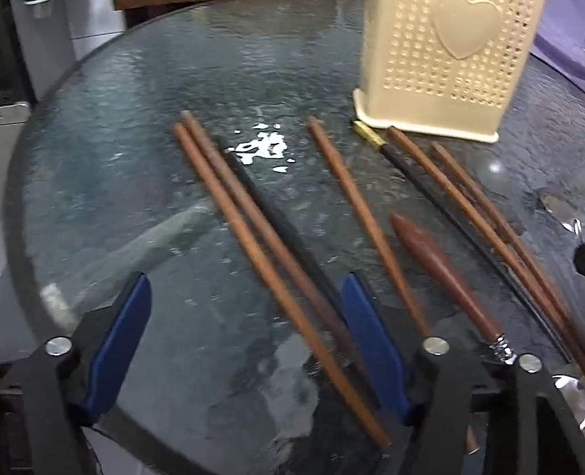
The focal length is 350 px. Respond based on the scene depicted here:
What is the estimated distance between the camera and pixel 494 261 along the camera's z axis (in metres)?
0.19

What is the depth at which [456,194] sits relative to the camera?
8.53 inches

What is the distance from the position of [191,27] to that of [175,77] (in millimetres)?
170

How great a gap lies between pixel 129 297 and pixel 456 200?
20.2cm

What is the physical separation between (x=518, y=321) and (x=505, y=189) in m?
0.11

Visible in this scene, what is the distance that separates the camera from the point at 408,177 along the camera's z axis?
23.2cm

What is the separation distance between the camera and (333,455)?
0.12 metres

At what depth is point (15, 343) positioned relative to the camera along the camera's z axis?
0.75 meters

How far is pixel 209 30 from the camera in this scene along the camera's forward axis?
1.347 ft

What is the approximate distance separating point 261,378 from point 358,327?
6.2cm

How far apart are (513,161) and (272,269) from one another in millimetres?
231

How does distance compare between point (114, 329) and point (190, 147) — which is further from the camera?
point (190, 147)

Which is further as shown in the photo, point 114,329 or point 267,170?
point 267,170

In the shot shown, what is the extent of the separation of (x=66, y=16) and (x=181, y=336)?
0.94 meters

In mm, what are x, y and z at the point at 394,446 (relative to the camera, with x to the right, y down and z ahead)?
(46, 90, 127)

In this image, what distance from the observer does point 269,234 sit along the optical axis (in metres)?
0.19

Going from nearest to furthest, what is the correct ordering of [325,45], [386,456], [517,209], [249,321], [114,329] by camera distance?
[114,329] < [386,456] < [249,321] < [517,209] < [325,45]

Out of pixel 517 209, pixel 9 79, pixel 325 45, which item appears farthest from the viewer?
pixel 9 79

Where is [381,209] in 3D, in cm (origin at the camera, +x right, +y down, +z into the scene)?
(5.5, -1.6, 21.3)

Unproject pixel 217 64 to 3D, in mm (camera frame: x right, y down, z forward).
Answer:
(-76, -181, 332)

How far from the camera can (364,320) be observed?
0.329 ft

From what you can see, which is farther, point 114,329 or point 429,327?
point 429,327

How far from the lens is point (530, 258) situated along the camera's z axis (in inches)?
7.26
